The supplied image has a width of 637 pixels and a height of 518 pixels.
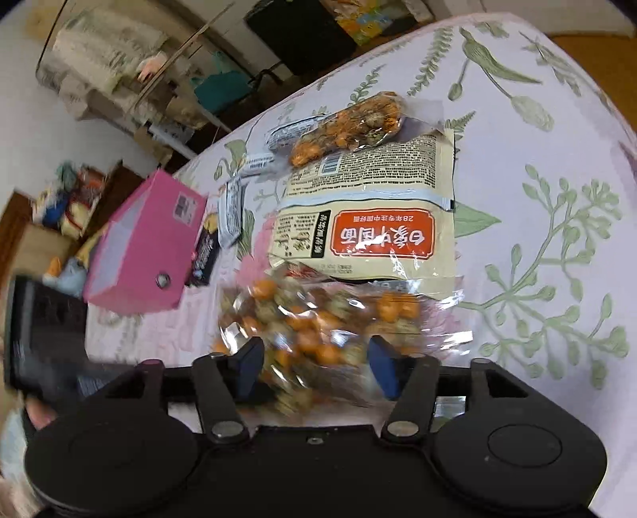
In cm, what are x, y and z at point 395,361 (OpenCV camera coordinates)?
(2.9, 2.9, 9.9)

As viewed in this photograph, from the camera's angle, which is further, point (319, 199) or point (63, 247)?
point (63, 247)

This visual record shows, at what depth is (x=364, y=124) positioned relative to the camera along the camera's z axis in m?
0.227

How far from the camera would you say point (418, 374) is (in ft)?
0.274

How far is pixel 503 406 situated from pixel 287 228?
222 millimetres

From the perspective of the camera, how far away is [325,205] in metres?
0.239

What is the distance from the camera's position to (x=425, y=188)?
0.678 ft

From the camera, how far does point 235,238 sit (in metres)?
0.378

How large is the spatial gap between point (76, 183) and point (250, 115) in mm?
1107

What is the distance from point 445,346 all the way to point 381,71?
14.11 inches

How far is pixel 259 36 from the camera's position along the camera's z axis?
1132 mm

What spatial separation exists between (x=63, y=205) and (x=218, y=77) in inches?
43.23

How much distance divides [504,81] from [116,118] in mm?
2283

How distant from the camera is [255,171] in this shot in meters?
0.394

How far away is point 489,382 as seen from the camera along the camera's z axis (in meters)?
0.076

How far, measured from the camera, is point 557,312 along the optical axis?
0.458 ft

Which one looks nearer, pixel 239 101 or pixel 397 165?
pixel 397 165

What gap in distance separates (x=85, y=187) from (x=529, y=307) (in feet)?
6.147

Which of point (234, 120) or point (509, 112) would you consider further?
point (234, 120)

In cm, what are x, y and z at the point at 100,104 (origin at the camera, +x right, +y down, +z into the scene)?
(-146.7, -119.8, 139.4)

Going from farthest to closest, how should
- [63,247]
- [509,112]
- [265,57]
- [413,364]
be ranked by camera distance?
[265,57]
[63,247]
[509,112]
[413,364]

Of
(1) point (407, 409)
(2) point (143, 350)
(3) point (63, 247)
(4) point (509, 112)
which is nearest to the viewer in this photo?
(1) point (407, 409)

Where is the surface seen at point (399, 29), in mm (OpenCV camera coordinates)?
(450, -1306, 1108)
